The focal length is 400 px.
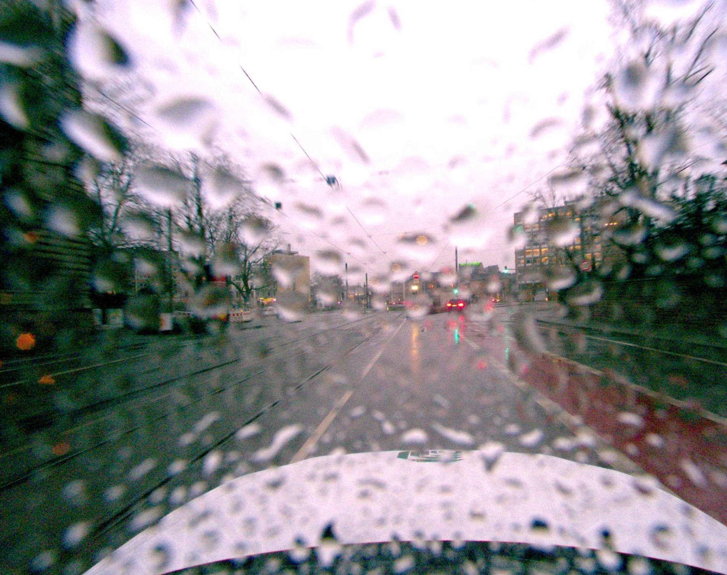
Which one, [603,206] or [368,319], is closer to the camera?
[603,206]

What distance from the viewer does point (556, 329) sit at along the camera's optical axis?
69.6 feet

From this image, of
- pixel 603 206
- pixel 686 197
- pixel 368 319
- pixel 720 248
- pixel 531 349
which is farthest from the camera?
pixel 368 319

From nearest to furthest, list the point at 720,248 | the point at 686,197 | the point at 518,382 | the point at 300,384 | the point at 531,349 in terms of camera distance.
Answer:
the point at 518,382 < the point at 300,384 < the point at 531,349 < the point at 720,248 < the point at 686,197

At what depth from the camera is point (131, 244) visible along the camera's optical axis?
45229 millimetres

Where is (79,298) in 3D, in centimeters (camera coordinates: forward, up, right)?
(2484, -67, -1546)

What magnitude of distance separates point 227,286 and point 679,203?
2914 centimetres

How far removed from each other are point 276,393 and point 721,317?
16.6m

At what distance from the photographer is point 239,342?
43.7 m

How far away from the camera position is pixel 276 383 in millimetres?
7815

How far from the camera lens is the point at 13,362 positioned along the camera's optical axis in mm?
14117

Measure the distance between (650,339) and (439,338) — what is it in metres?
23.6

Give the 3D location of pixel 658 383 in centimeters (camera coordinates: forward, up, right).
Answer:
(612, -165, 513)

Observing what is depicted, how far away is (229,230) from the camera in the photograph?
2829cm

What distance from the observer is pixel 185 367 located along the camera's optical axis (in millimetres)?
10490

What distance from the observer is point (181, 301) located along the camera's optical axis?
43.1 metres

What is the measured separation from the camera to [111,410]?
20.9ft

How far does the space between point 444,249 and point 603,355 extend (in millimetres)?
18840

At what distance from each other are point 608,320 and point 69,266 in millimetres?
29527

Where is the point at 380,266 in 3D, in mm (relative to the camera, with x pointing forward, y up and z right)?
(41596, 2160, 2073)

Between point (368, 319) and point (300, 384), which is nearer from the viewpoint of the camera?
point (300, 384)

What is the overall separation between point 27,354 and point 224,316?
14.2 metres

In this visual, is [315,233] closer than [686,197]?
Yes
